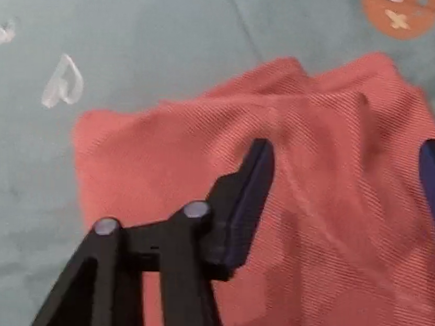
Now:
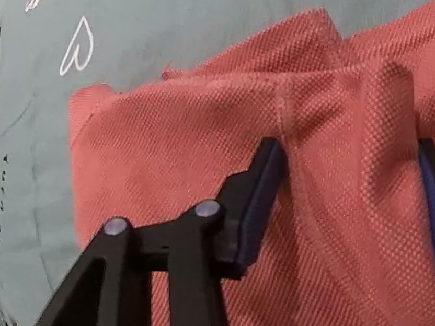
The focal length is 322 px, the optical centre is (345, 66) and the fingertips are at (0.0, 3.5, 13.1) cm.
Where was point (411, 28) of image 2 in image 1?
[355, 71]
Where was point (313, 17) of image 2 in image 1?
[290, 60]
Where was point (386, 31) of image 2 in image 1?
[338, 74]
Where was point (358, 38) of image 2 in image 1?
[319, 77]
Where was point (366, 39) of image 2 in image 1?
[325, 79]
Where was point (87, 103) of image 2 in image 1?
[94, 125]
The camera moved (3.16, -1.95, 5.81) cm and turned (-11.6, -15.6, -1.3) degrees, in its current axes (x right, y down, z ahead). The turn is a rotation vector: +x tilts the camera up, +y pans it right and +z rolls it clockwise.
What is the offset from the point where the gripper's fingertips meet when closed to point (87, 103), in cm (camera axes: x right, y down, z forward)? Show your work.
Same point in image 1: (94, 125)
Lens distortion: large, but it has little effect on this depth
Corrected for the turn = (94, 125) rotated by (11.6, 15.6, 1.3) degrees = (215, 51)
Parallax in x = 215 - 87 = 128 px
Pixels from centre = 215 - 345 = -130 px
Depth = (focal length * move right - pixels from centre * move ahead) / parallax = (322 * 3.16 - (-130) * 5.81) / 128 = (1017.52 - (-755.3)) / 128 = 1772.82 / 128 = 13.9 cm
Right of the camera ~ -14.7 cm
Down from the camera ~ 2.1 cm
From the fingertips = (right, down, depth) - fingertips = (-14.7, 2.1, 13.9) - (0.0, 3.5, 13.1) = (-14.7, -1.4, 0.8) cm
Between the fingers? no
